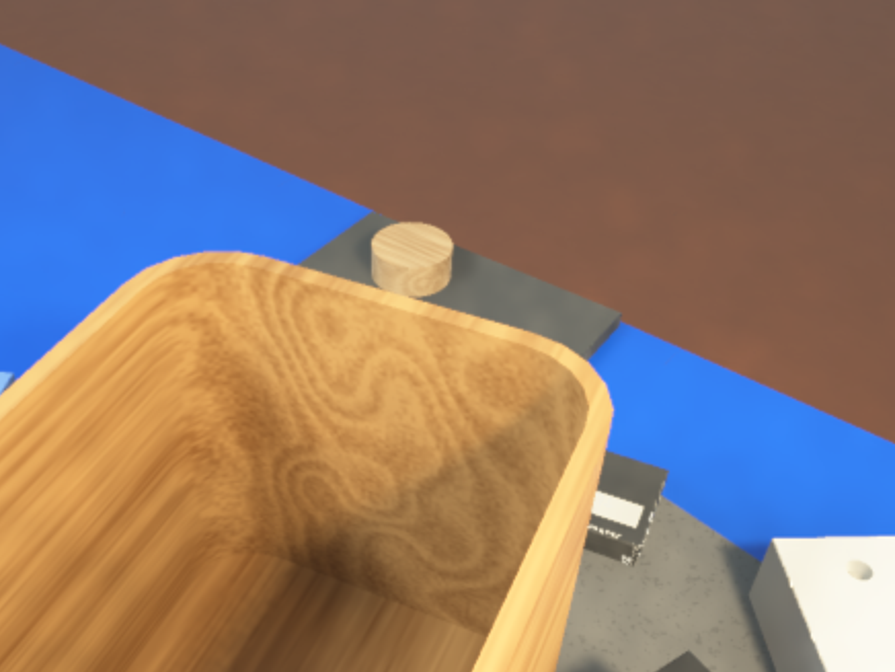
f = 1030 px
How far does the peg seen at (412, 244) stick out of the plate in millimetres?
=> 19mm
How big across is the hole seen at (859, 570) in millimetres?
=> 10mm
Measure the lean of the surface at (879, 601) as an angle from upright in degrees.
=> 90 degrees
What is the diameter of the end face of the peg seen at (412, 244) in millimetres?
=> 45mm
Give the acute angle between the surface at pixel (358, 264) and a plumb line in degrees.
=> 90 degrees
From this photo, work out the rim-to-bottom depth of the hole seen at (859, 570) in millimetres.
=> 7mm
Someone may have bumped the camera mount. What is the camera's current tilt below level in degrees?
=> 38 degrees
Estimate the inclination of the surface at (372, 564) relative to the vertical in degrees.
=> 0 degrees
